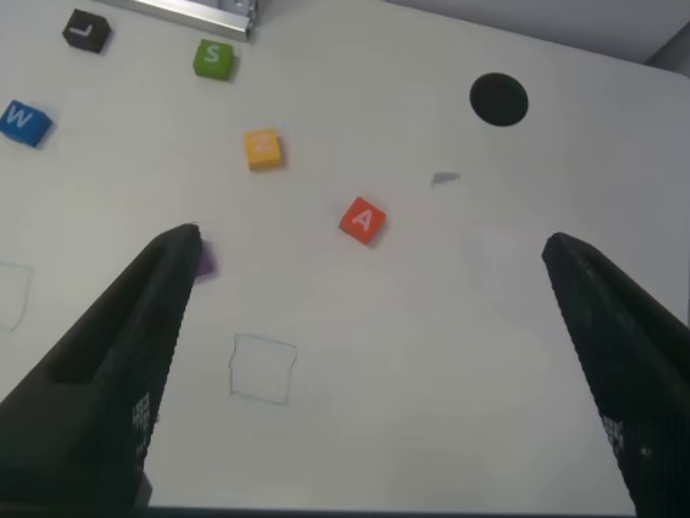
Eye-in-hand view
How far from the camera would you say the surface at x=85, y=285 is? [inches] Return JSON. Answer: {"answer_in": 14.9}
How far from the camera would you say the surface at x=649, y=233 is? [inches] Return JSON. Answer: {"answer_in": 17.4}
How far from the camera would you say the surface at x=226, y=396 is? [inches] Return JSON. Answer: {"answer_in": 14.6}
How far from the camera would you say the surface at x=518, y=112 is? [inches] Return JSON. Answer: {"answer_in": 18.1}
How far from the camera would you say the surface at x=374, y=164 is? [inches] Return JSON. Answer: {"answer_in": 17.0}
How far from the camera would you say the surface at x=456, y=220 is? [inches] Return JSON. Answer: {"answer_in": 16.8}
